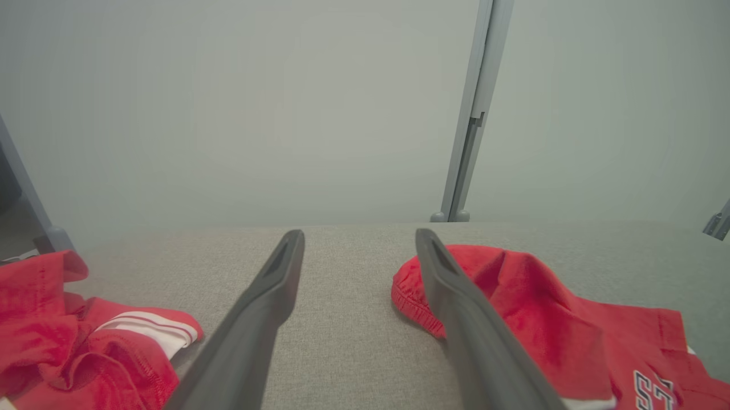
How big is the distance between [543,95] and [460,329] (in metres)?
0.785

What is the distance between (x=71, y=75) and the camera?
1.640ft

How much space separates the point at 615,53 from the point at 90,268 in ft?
3.516

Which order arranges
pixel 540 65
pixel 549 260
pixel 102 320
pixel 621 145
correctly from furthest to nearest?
pixel 621 145 → pixel 540 65 → pixel 549 260 → pixel 102 320

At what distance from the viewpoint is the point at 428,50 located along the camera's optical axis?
58.2cm

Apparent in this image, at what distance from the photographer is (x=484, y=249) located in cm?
23.2

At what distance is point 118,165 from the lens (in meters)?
0.591

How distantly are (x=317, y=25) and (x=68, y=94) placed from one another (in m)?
0.506

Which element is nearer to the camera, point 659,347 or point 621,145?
point 659,347

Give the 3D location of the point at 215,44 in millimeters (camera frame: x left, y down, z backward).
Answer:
(285, -334, -521)

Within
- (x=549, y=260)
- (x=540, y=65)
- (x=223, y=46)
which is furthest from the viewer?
(x=540, y=65)

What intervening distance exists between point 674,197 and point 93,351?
1.347 metres

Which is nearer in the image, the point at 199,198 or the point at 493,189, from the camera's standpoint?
the point at 199,198

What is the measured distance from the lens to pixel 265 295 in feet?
0.247

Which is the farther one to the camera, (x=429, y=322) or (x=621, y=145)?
(x=621, y=145)

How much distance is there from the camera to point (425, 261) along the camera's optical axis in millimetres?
92

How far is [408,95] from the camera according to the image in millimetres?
619

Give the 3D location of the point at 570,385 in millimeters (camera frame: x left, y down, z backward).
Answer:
(-106, 86, -140)

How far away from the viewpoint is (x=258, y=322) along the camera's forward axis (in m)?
0.069

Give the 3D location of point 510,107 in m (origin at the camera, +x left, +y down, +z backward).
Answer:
(-0.348, -0.269, -0.667)

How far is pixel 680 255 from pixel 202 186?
2.938ft

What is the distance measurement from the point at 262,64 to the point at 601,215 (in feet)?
3.373

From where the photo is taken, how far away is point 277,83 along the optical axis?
0.570m
